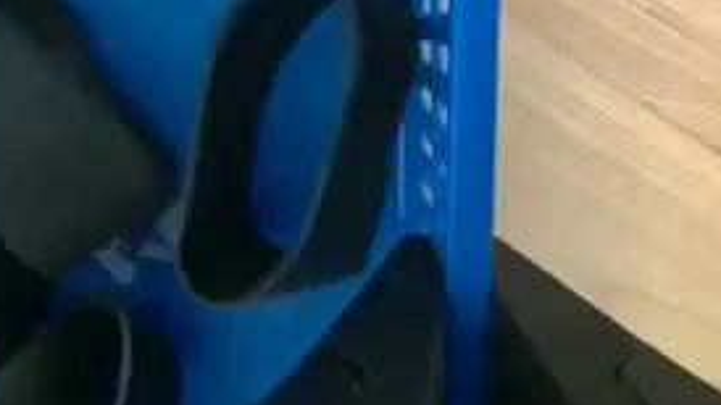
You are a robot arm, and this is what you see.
Input: the spot at [114, 148] vs the spot at [459, 256], which is further away
Output: The spot at [114, 148].
Input: Would you say the spot at [367, 358] lies more than 6 centimeters from where the camera is? (Y/N)
Output: Y.
Input: Is the spot at [646, 161] more than 10 centimeters from where the picture was taken? (Y/N)
Output: Y.
Input: Camera distance of the spot at [35, 243]? Measure in centimeters.
Output: 14.5 centimeters.
